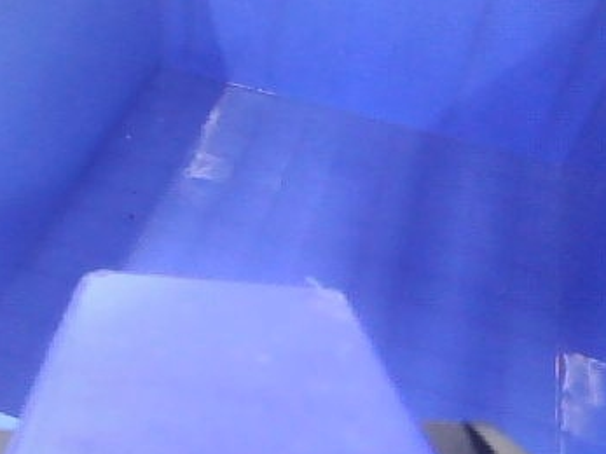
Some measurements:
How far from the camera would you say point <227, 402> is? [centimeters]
It's roughly 8.4 centimeters from the lens.
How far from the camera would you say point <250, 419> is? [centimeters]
It's roughly 8.1 centimeters from the lens.
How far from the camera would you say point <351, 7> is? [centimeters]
It's roughly 59.5 centimeters from the lens.
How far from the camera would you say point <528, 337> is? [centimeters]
It's roughly 49.9 centimeters from the lens.
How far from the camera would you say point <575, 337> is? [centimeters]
It's roughly 48.7 centimeters from the lens.
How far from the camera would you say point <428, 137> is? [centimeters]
It's roughly 63.0 centimeters from the lens.
